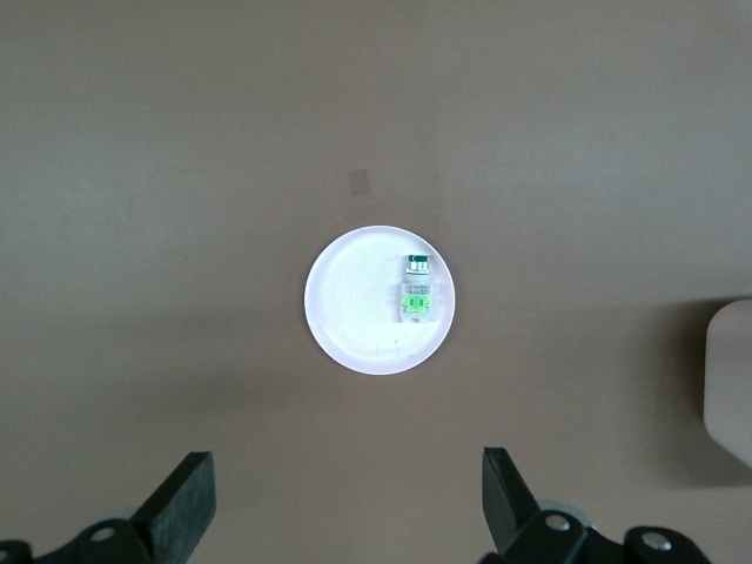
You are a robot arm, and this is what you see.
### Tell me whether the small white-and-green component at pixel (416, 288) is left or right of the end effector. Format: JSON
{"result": "right"}

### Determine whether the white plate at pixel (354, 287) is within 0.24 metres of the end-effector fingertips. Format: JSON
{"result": false}

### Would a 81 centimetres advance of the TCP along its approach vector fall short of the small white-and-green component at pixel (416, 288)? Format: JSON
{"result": false}

